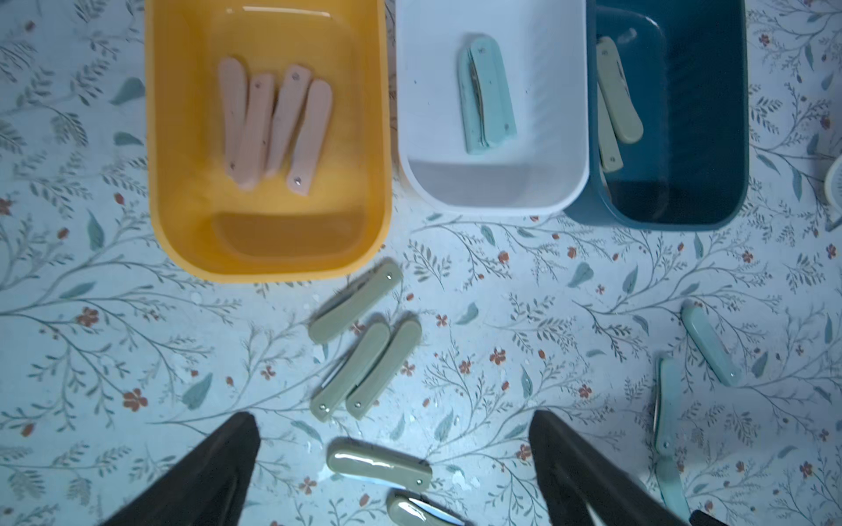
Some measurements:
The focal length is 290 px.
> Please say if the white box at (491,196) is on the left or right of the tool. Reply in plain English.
Right.
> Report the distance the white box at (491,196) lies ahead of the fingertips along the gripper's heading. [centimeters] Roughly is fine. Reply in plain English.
Estimated 23 cm.
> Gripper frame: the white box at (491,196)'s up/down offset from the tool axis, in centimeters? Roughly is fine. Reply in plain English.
Just 1 cm up.
